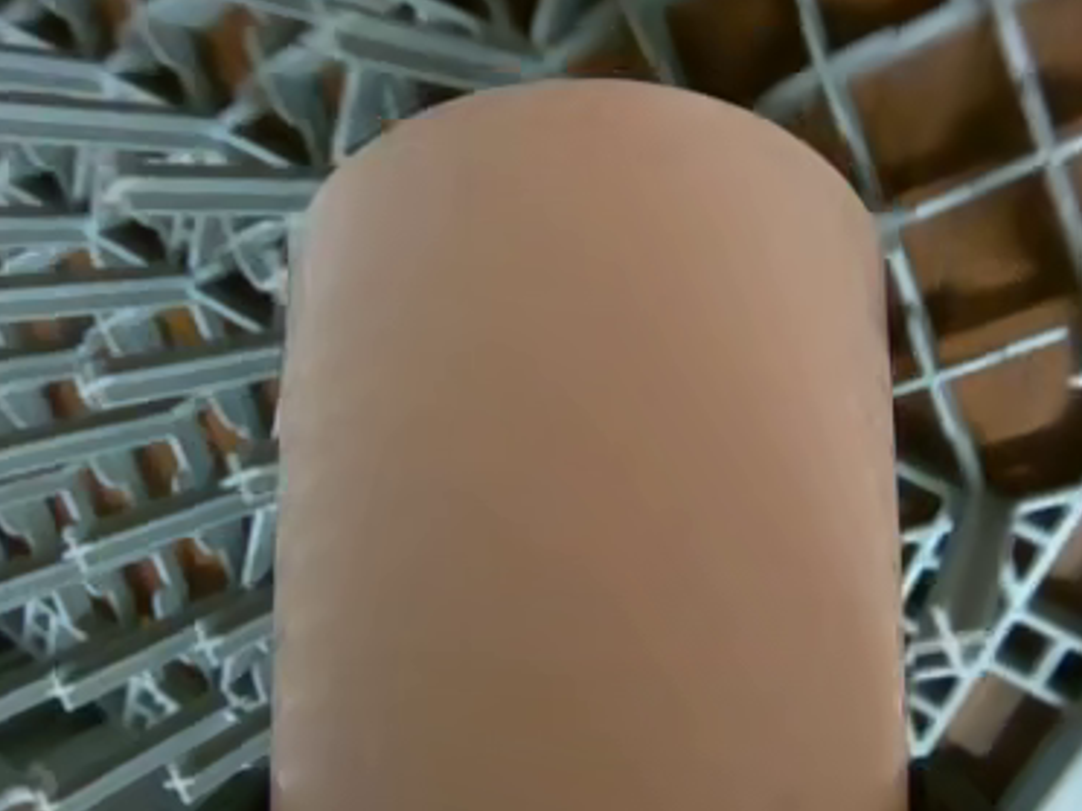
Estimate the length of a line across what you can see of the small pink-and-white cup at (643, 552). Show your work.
Real size: about 5.8 cm
Edges: (280, 552), (897, 552)
Size in pixels = 897 - 280 = 617 px
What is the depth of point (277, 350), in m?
0.302
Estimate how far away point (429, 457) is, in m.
0.078
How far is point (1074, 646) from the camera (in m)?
0.227
